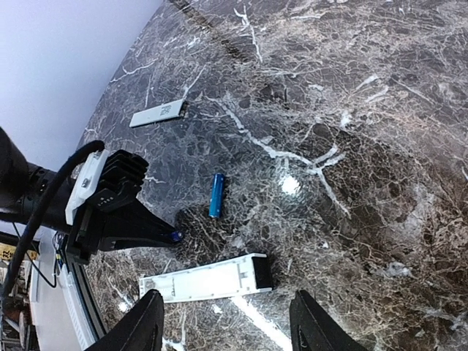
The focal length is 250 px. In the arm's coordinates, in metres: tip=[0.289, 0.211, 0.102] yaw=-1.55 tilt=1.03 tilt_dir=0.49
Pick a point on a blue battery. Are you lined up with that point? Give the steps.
Blue battery: at (218, 179)
Going straight down, the gripper lands at: (307, 290)
Gap right in the image ~ -0.077 m
Gap up in the image ~ 0.104 m
Image right, in the arm's axes = (cos(yaw), sin(yaw)) = (cos(-1.55), sin(-1.55)) = (0.021, -1.000)
Image up, in the arm's axes = (-sin(yaw), cos(yaw)) = (1.000, 0.021)
Move = gap right * image right + gap up * image up = -0.077 * (0.021, -1.000) + 0.104 * (1.000, 0.021) = (0.102, 0.079) m
Goal = tip + move = (0.289, 0.211) + (0.102, 0.079) = (0.391, 0.290) m
Length of the move = sqrt(0.102**2 + 0.079**2) = 0.129 m
Lined up (within 0.02 m)? 0.129 >= 0.02, so no
